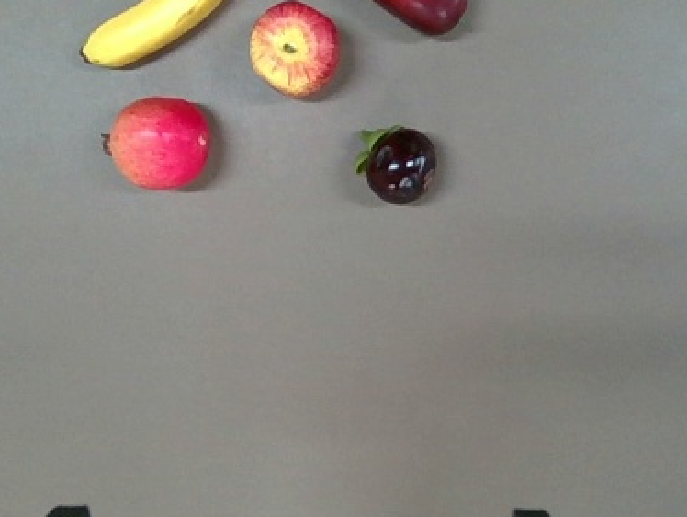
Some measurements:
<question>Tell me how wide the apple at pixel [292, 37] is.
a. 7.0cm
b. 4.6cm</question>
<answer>a</answer>
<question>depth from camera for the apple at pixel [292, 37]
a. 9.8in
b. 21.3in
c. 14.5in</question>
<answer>b</answer>
